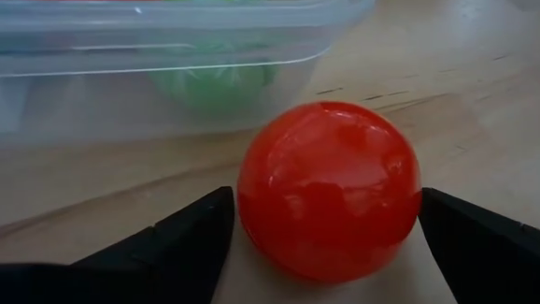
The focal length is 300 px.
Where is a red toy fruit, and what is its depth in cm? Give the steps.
Location: (324, 191)
Endpoints: (242, 162), (414, 220)
Size in pixels = √((414 - 242)² + (220 - 162)²) = 182 px
Actual size ≈ 5.4 cm
Depth = focal length × actual size / size in pixels = 300 × 5.4 / 182 = 8.9 cm
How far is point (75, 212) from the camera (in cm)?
10.0
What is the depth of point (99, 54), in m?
0.060
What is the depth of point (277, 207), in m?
0.083
